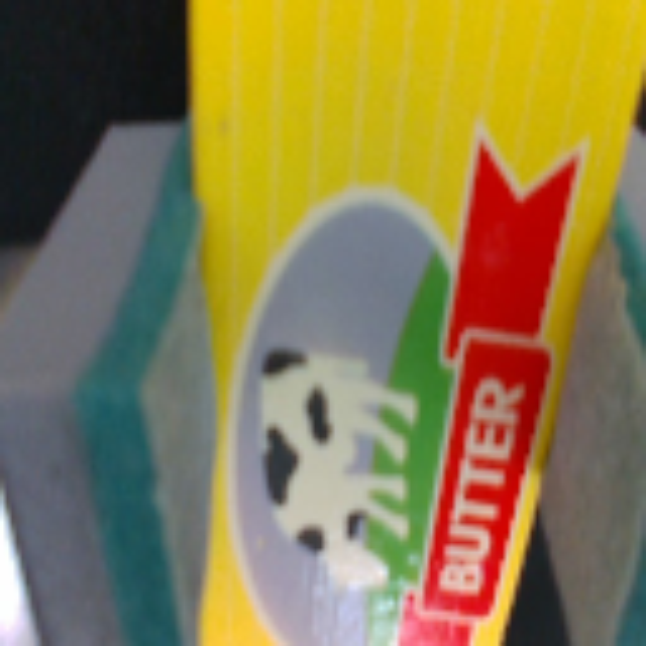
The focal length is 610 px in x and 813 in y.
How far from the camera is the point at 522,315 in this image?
72 millimetres

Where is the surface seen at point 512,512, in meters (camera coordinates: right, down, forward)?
(0.025, 0.018, 0.082)

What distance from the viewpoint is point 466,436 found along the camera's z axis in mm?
77

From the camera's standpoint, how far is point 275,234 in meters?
0.068

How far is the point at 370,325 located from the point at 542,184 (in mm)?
22

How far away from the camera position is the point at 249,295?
71 millimetres

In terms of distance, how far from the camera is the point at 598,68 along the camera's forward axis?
62mm

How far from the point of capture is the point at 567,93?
6.3 cm

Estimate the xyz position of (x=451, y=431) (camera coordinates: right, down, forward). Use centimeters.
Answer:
(1.6, 1.0, 7.7)

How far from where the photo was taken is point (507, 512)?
82 millimetres

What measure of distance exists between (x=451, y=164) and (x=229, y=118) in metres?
0.024

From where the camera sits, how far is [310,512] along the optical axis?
0.267 feet

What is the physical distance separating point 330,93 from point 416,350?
25 mm

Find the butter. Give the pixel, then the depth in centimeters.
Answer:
[381,305], 7.1 centimeters
